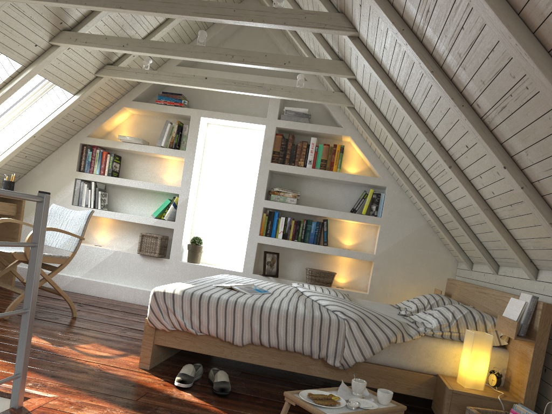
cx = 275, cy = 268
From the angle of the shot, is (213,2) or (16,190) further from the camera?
(16,190)

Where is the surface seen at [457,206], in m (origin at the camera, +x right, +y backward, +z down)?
(1.10, -2.87, -0.38)

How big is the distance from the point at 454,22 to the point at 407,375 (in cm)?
155

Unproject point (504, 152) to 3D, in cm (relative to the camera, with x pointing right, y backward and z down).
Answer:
(86, -178, -43)

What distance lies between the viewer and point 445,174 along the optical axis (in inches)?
105

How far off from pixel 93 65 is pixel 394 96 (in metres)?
2.56

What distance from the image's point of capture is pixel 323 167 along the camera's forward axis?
4171 millimetres

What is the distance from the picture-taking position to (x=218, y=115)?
426 centimetres

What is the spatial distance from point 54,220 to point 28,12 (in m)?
1.41

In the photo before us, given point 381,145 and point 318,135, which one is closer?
point 381,145

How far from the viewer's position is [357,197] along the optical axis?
4.31 meters

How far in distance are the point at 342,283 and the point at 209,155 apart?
5.76ft

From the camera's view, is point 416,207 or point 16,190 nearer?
point 416,207

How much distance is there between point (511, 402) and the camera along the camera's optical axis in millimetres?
2019

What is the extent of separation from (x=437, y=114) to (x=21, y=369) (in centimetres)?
204

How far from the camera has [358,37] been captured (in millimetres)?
2425

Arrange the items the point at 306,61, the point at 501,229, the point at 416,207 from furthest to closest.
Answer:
the point at 416,207
the point at 306,61
the point at 501,229

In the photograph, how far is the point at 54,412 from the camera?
1.82 m

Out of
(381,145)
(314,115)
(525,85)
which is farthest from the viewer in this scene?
(314,115)

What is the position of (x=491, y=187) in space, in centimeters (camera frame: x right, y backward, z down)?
(99, -216, -37)

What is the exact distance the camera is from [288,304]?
2.50 metres

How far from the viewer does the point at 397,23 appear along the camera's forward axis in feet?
5.96

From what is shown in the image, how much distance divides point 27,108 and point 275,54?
7.52 ft
